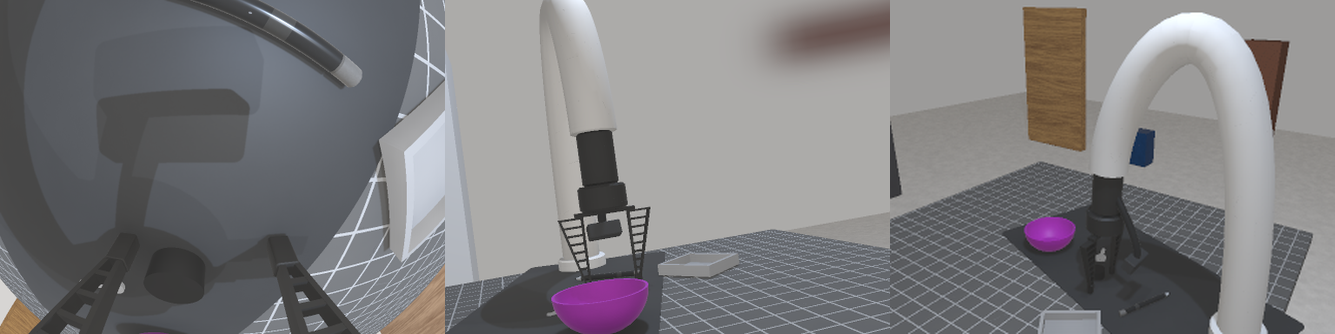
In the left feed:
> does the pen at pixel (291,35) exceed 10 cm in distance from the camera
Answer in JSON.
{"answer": false}
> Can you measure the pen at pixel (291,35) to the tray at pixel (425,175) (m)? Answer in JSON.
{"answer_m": 0.119}
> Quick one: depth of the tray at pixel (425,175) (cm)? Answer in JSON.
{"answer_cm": 7.7}
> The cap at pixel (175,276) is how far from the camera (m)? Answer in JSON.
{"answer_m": 0.077}
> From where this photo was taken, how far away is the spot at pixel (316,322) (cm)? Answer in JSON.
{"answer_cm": 15.0}
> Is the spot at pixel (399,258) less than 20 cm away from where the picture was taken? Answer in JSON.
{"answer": true}
